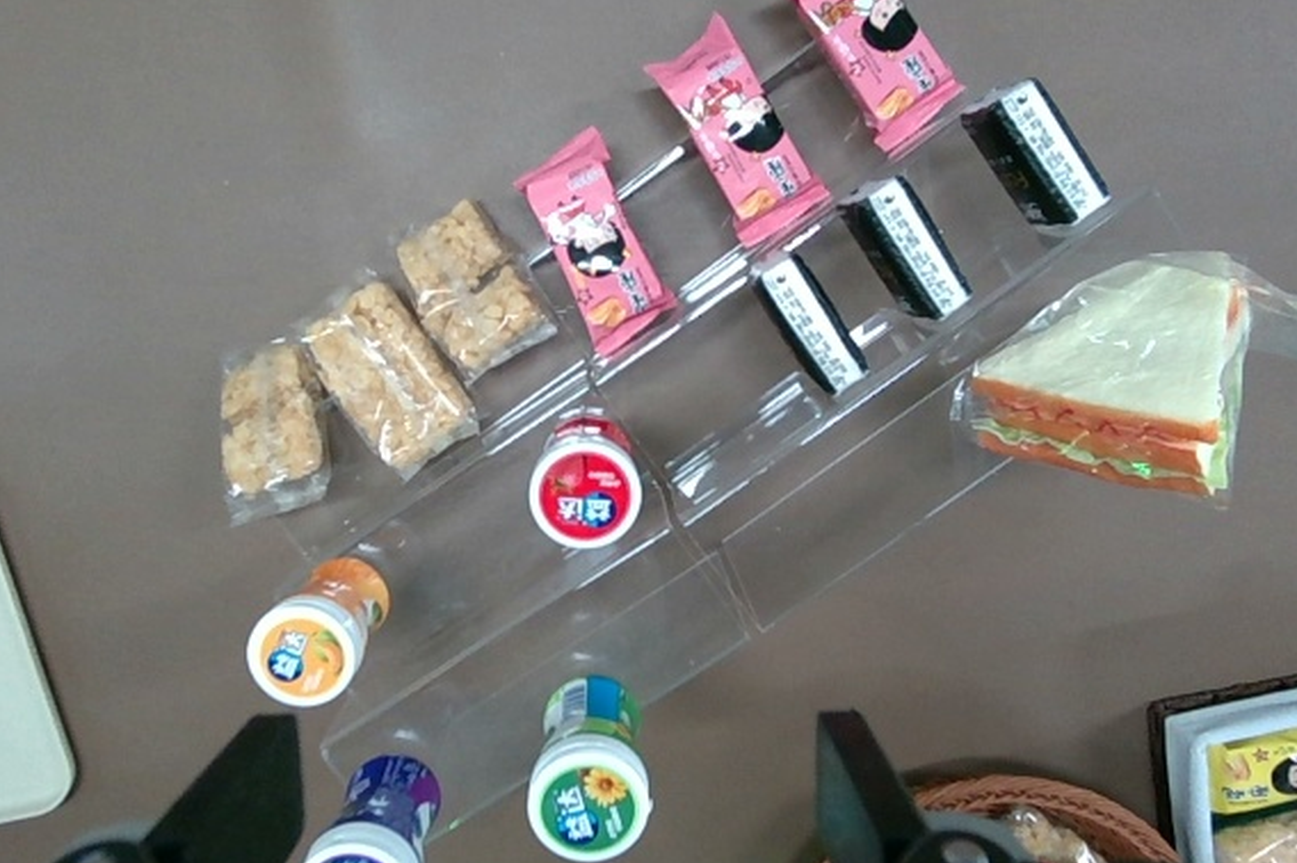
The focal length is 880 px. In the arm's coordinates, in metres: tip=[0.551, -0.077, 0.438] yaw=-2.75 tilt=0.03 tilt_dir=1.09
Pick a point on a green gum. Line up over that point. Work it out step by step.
Green gum: at (585, 781)
Where the gripper would land: (618, 439)
Gap right in the picture ≈ -0.016 m
Gap up in the picture ≈ -0.143 m
Picture right, in the arm's axes = (cos(yaw), sin(yaw)) = (cos(-2.75), sin(-2.75)) = (-0.924, -0.382)
Picture up, in the arm's axes = (-sin(yaw), cos(yaw)) = (0.382, -0.924)
Move = gap right · picture right + gap up · picture up = -0.016 · (-0.924, -0.382) + (-0.143) · (0.382, -0.924) = (-0.040, 0.138) m
New position = tip + move = (0.551, -0.077) + (-0.040, 0.138) = (0.511, 0.061) m
Length of the move = √((-0.040)² + 0.138²) = 0.144 m
Lined up to begin with (within 0.02 m)? 0.144 ≥ 0.02, so no
